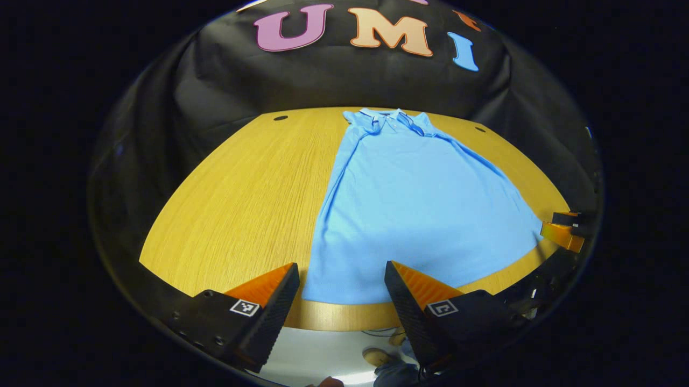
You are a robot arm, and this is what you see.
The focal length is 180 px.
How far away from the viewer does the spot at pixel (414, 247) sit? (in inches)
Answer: 6.5 in
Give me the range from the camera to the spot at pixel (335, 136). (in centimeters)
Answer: 38.3 cm
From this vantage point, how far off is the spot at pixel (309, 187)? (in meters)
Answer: 0.247 m
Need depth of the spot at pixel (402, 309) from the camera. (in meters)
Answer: 0.091 m
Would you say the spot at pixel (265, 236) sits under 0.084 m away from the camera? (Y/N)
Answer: N
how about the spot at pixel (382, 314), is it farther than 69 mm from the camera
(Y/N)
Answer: Y
